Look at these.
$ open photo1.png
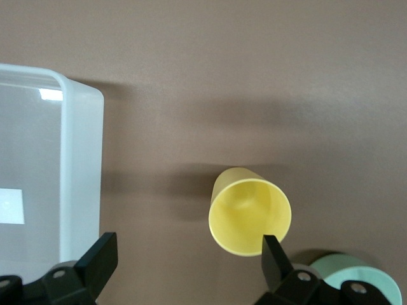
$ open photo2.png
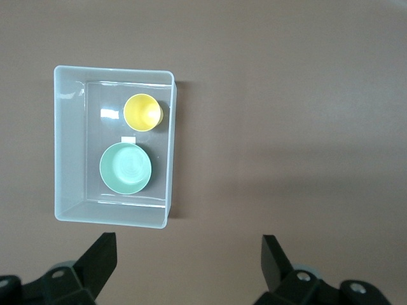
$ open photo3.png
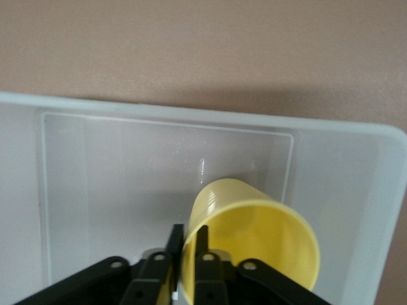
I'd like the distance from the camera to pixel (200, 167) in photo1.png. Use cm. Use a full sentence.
The distance from the camera to pixel (200, 167) in photo1.png is 30.0 cm.
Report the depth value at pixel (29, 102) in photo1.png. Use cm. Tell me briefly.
The depth of pixel (29, 102) in photo1.png is 27.6 cm.
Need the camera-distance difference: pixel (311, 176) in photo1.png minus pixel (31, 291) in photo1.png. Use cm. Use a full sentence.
The additional distance from the camera to pixel (311, 176) in photo1.png, beyond pixel (31, 291) in photo1.png, is 20.7 cm.
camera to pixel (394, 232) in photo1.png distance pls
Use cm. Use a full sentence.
The image puts pixel (394, 232) in photo1.png at a depth of 32.8 cm.
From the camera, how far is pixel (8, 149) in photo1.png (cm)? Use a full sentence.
The camera is separated from pixel (8, 149) in photo1.png by 28.5 cm.
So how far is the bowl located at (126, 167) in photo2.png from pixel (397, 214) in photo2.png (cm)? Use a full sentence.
Going straight from the bowl located at (126, 167) in photo2.png to pixel (397, 214) in photo2.png covers 67.1 cm.
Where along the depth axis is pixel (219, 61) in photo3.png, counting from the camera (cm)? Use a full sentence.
Along the camera's viewing axis, pixel (219, 61) in photo3.png is 19.5 cm out.
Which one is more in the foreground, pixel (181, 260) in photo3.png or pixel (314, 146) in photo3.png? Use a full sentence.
In the depth comparison of pixel (181, 260) in photo3.png and pixel (314, 146) in photo3.png, the closer one is pixel (181, 260) in photo3.png.
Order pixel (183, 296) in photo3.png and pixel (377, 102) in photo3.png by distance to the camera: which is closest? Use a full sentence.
Of pixel (183, 296) in photo3.png and pixel (377, 102) in photo3.png, the one in front from the camera's view is pixel (377, 102) in photo3.png.
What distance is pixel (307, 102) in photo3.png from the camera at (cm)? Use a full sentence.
Pixel (307, 102) in photo3.png has a depth from the camera of 20.1 cm.
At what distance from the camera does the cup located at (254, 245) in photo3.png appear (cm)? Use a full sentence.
The cup located at (254, 245) in photo3.png lies at roughly 20.4 cm from the camera.
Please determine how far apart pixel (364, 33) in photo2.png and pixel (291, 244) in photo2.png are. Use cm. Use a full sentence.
As the crow flies, pixel (364, 33) in photo2.png to pixel (291, 244) in photo2.png is 52.4 cm.
